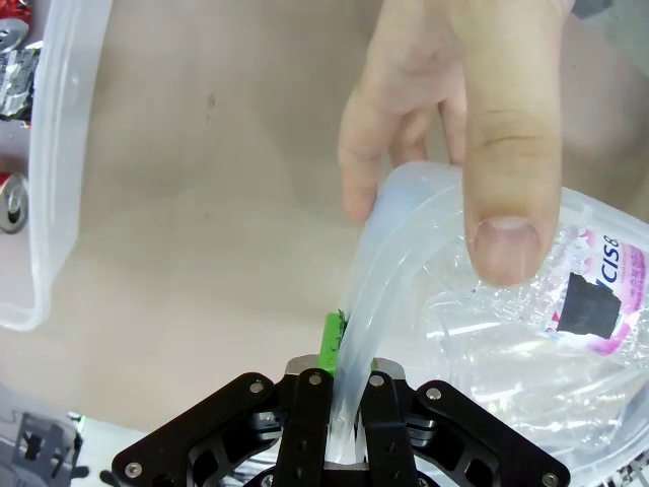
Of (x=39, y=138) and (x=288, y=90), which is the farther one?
(x=288, y=90)

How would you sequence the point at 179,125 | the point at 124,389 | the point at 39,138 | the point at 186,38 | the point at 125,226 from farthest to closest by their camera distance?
the point at 124,389 > the point at 125,226 > the point at 179,125 > the point at 186,38 > the point at 39,138

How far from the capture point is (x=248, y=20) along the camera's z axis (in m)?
0.22

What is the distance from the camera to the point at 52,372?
1.168 feet

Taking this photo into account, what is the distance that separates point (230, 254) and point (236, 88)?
0.441ft

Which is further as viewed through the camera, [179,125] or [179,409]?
[179,409]

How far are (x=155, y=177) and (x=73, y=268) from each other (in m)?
0.13

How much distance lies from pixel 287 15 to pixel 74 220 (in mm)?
241

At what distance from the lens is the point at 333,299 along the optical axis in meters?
0.33

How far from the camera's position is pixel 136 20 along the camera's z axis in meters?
0.21

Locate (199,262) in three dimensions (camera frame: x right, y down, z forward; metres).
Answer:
(-0.107, 0.012, 0.302)

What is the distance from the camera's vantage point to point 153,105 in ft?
0.78

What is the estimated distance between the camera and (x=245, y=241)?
0.977 ft

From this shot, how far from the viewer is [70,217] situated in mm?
260

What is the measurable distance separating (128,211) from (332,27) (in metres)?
0.21

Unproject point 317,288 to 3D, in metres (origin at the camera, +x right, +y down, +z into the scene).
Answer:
(-0.006, 0.035, 0.325)

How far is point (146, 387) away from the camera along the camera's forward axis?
372 millimetres

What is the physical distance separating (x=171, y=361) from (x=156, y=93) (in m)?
0.27

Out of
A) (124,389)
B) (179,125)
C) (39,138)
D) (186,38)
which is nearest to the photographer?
(39,138)

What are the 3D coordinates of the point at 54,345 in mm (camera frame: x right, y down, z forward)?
(-314, 112, 335)

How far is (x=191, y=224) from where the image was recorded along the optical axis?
28.6 centimetres

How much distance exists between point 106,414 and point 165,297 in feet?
0.79

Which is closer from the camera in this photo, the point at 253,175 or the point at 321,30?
the point at 321,30
